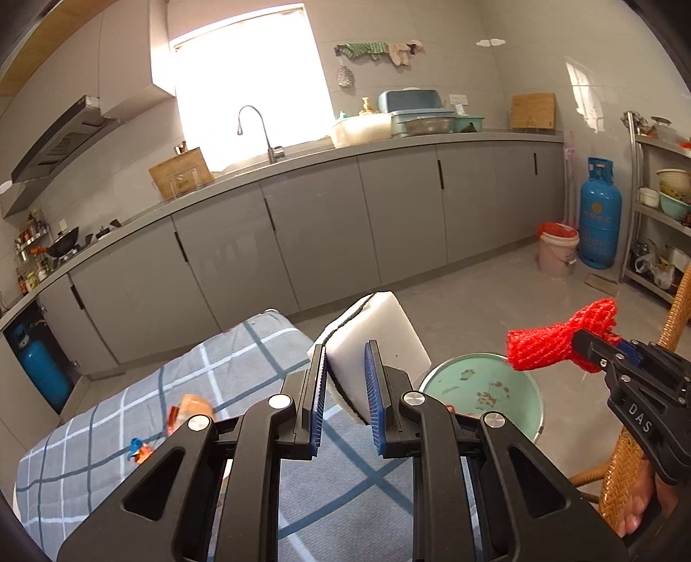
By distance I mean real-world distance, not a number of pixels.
[request] what is distance between the point at (140, 151) and the point at (326, 316)
[reply] The distance of the point at (140, 151) from the point at (326, 316) is about 1598 mm.
[request] Is it more than 450 mm from the camera to the point at (225, 266)?
[reply] Yes
[request] How distant is the point at (156, 333) from the point at (486, 266)?
[reply] The segment joining the point at (486, 266) and the point at (156, 333) has a length of 1906 mm.
[request] Does the point at (506, 483) fall at a range of less than 20 mm from the camera?
[reply] No
[request] What's the camera depth reading for the point at (326, 316)?
[reply] As far as I can tell, the point at (326, 316) is 1335 mm from the camera.
[request] What's the distance from my viewpoint to the point at (486, 266)?
[reply] Along the camera's viewing axis, the point at (486, 266) is 1424 mm out.
[request] Say the depth of the point at (156, 333).
[reply] The camera is separated from the point at (156, 333) by 1152 mm.
